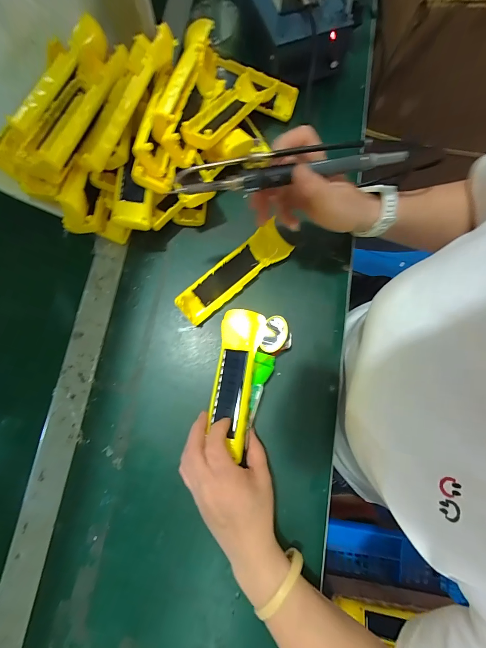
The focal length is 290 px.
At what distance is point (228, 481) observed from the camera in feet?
0.849

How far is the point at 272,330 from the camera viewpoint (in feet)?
1.150

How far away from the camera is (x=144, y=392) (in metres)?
0.358

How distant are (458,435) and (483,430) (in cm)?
1.5

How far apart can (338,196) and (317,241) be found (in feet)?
0.395

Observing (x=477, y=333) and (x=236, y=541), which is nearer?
(x=477, y=333)

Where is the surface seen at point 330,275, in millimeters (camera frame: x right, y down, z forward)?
(117, -65, 388)

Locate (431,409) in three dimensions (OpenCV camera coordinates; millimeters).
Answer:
(135, 61, 208)

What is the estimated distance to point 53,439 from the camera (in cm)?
34.0

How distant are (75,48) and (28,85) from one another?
9.8cm

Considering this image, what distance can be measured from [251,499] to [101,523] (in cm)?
18.6

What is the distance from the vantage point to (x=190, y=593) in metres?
0.310

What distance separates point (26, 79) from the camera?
0.359 m

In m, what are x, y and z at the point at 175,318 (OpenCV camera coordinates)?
(-0.087, -0.007, 0.372)

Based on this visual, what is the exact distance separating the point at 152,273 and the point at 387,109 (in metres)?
0.588

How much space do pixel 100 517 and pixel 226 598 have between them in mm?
161

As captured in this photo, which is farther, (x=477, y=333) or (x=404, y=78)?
(x=404, y=78)

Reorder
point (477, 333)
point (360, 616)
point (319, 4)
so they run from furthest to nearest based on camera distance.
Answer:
point (360, 616), point (319, 4), point (477, 333)

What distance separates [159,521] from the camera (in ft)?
1.071

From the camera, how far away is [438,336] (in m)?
0.223

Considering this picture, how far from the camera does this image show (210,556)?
0.320 metres

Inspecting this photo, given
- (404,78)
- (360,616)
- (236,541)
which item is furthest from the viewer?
(404,78)

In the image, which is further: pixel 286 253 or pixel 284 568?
pixel 286 253
